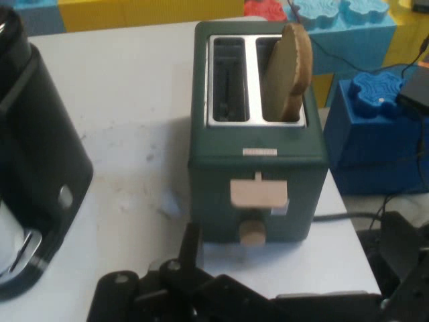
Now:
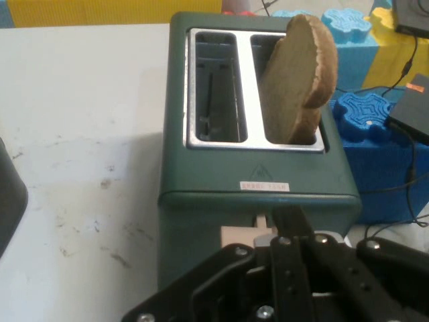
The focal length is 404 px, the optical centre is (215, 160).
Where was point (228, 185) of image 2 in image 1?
[234, 152]
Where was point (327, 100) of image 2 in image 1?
[306, 89]
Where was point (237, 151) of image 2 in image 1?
[242, 128]
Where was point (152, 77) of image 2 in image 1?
[183, 70]
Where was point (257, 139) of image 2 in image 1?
[257, 119]
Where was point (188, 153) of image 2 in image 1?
[207, 130]
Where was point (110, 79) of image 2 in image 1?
[149, 74]
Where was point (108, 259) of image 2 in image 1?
[155, 213]
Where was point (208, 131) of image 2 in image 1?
[226, 113]
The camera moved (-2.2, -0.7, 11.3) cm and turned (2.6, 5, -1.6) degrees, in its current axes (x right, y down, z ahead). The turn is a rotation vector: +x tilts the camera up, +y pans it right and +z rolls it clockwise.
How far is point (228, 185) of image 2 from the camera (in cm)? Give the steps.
In image 1: (234, 152)
Lens distortion: small
With the camera's turn undone = (234, 152) rotated by (-2.6, -5, 1.6) degrees = (199, 170)
Shift in x = 199 - 228 = -29 px
Pixels from centre = 199 - 215 = -16 px
Depth = (focal length × move right - pixels from centre × move ahead) / shift = (404 × (-2.2) - (-16) × 11.3) / (-29) = (-888.8 - (-180.8)) / (-29) = -708 / (-29) = 24.4 cm
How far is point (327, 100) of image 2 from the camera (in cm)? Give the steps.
In image 1: (306, 89)
Lens distortion: small
With the camera's turn undone = (306, 89) rotated by (-2.6, -5, 1.6) degrees = (271, 111)
Shift in x = 271 - 327 = -56 px
Pixels from centre = 271 - 215 = 56 px
Depth = (focal length × move right - pixels from centre × move ahead) / shift = (404 × (-2.2) - 56 × 11.3) / (-56) = (-888.8 - 632.8) / (-56) = -1521.6 / (-56) = 27.2 cm
